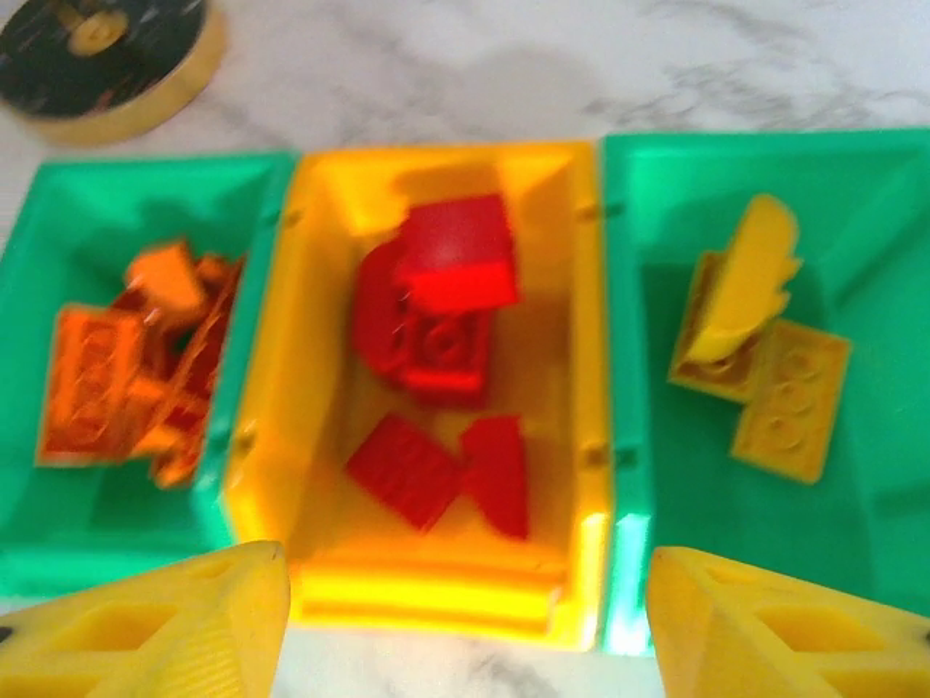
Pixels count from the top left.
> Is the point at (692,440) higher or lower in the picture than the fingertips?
In the picture, the point at (692,440) appears higher than the fingertips.
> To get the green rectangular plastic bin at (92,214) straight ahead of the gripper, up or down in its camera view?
Camera frame says up.
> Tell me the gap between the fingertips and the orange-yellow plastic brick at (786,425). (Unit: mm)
Distance is 189 mm.
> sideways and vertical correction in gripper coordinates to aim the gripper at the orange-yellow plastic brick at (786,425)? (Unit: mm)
Go 128 mm right and 51 mm down.
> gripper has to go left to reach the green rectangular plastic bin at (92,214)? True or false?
True
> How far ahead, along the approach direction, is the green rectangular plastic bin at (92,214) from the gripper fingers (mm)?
Around 189 mm to go.
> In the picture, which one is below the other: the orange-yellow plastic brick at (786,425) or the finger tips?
In the picture, the finger tips are below the orange-yellow plastic brick at (786,425).
